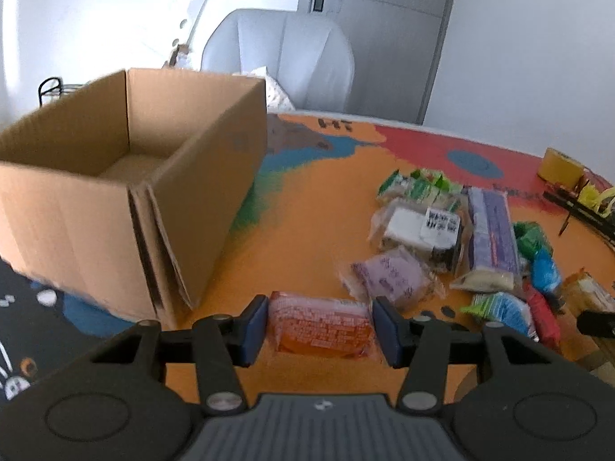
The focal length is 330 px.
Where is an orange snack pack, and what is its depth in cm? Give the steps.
Position in the image: (321, 328)
Opposite edges: (317, 355), (323, 297)
Apparent size = sqrt((323 - 317)^2 + (355 - 297)^2) = 58 px
True size: about 2.6 cm
Distance from the camera = focal length * true size / apparent size = 330 * 2.6 / 58 = 14.8 cm
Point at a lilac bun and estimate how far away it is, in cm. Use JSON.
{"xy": [388, 276], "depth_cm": 21.3}
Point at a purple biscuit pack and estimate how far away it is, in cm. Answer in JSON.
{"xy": [490, 233], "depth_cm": 24.9}
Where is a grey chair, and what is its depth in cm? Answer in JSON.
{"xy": [281, 58], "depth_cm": 98.2}
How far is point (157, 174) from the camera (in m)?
0.13
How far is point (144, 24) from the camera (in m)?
1.51
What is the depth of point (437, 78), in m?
1.82
